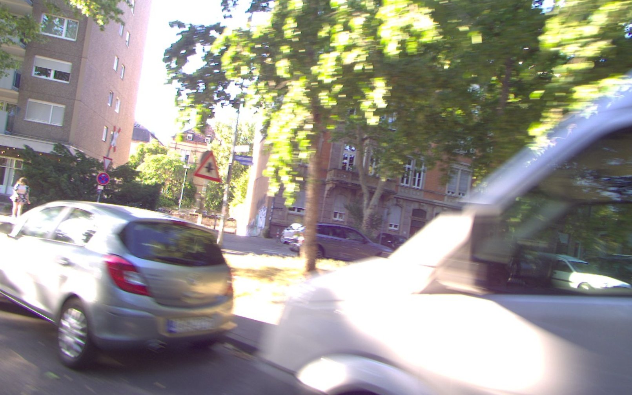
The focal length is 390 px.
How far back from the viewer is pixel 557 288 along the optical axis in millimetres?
1464

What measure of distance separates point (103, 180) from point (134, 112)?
21292mm

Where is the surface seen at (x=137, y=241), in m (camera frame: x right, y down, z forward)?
(-1.66, 0.40, 3.56)

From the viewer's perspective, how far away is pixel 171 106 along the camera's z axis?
756 cm

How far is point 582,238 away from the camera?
1510 mm

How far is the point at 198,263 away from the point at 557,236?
3.24m

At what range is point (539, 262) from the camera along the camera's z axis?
1535mm

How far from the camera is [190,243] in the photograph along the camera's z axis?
3.93 meters

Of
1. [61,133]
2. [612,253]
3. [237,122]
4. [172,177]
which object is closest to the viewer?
[612,253]

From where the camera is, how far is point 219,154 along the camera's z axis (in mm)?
67696

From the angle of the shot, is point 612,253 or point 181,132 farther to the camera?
point 181,132

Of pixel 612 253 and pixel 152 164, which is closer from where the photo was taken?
pixel 612 253

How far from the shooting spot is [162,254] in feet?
12.2

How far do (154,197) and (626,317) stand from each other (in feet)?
70.3

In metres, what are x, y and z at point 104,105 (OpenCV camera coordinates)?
(-16.35, -6.81, 29.96)

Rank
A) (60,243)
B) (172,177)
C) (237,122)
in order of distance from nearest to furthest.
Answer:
1. (60,243)
2. (237,122)
3. (172,177)

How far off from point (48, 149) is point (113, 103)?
30.9 ft

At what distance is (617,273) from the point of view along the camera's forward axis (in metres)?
1.43

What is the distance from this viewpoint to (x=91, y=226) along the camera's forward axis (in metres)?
3.80

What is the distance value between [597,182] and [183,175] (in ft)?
243

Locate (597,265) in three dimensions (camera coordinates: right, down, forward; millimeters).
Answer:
(1039, 244, 1441)

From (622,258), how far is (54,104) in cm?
3071

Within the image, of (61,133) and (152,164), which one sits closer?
(61,133)
